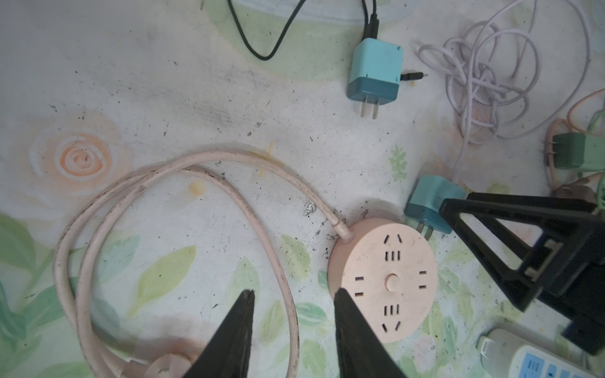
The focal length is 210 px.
1. Could you tell me how far to the left or right the teal plug near (433, 189) is from the fingers, in millimeters? A rough figure will do.
right: 134
2. In which direction and by how much should the end effector translate sideways to align with the round pink power strip, in millimeters? A rough figure will do.
right: 77
3. what's the forward distance to the round pink power strip from the fingertips along the tool axis
I need it in millimeters. A rough figure will do. Just the number.
74
